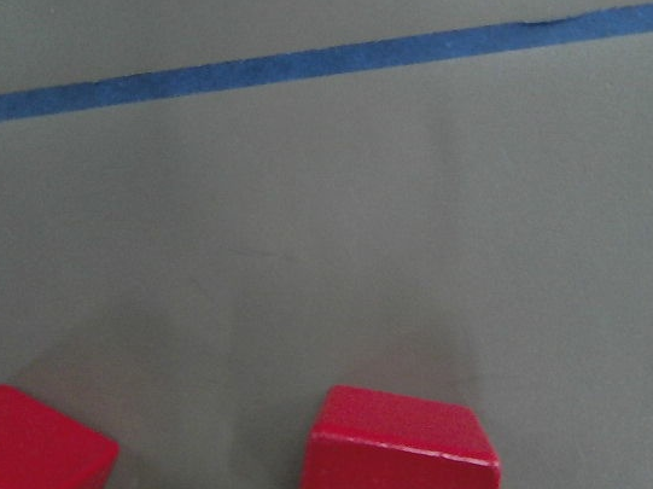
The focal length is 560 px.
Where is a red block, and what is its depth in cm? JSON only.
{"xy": [384, 449], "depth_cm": 14.6}
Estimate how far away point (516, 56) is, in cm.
19.8
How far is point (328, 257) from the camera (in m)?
0.20
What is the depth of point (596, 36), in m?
0.20
